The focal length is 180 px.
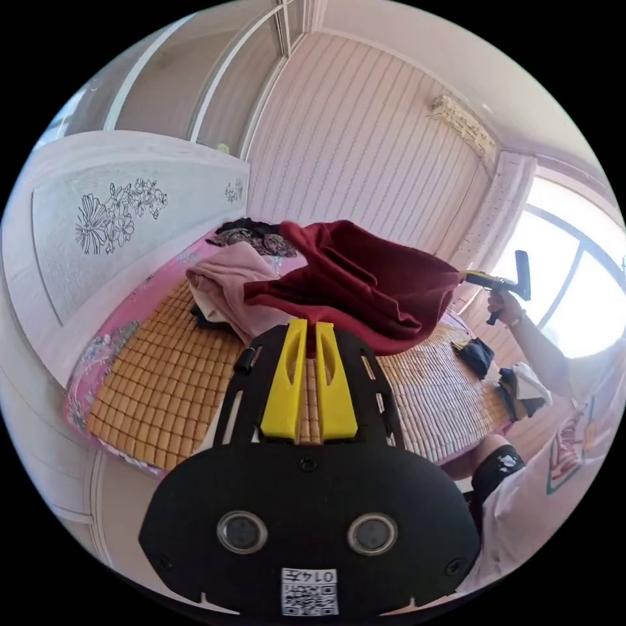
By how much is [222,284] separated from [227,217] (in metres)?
0.99

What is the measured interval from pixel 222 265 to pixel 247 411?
1.495ft

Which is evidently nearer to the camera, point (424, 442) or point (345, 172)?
point (424, 442)

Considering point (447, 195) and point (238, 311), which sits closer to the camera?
point (238, 311)

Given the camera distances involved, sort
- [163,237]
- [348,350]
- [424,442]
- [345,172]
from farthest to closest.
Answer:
[345,172] → [163,237] → [424,442] → [348,350]

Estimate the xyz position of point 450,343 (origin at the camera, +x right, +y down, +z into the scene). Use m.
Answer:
(0.780, 0.134, 0.885)

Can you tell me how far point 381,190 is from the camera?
138.6cm

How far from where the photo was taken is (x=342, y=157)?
1.18 metres

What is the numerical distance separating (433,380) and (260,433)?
72.2 cm

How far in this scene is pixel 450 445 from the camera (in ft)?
1.22

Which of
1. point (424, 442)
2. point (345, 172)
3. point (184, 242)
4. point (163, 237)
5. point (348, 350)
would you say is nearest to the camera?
point (348, 350)

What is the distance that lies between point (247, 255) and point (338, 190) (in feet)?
4.51

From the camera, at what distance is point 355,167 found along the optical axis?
4.086ft

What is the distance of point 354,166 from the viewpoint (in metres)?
1.24

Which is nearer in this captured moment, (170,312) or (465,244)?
(170,312)

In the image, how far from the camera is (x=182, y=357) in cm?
34.9

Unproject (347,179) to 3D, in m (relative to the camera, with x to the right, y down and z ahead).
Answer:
(0.284, -1.222, 1.316)

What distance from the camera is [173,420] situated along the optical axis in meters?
0.25

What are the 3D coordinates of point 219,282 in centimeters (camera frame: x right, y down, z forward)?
(-22.0, -8.6, 38.8)

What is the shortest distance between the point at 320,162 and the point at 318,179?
154 millimetres

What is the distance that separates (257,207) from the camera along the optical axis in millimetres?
1423

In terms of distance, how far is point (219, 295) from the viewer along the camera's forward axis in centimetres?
39.9

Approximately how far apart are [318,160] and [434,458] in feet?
6.29
